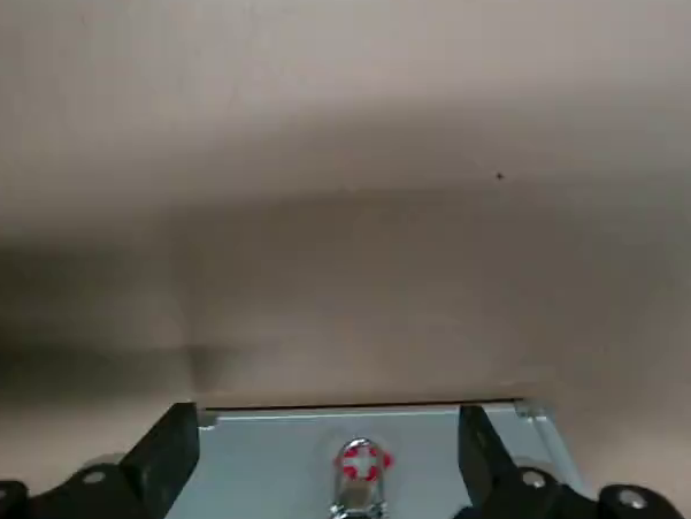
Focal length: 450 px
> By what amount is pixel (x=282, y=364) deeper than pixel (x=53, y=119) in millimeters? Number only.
57
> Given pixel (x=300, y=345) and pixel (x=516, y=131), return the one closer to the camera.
pixel (x=516, y=131)
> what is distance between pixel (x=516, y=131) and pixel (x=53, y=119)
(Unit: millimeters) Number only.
251
